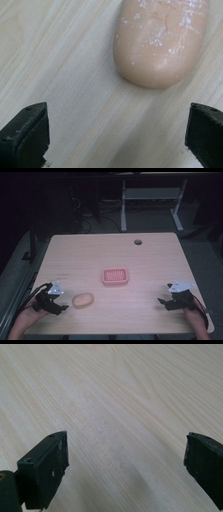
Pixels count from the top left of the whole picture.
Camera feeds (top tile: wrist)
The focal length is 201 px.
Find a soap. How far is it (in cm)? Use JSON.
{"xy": [161, 35], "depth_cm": 12.3}
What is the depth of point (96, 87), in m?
0.151
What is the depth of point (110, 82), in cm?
15.0
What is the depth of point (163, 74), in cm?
12.4
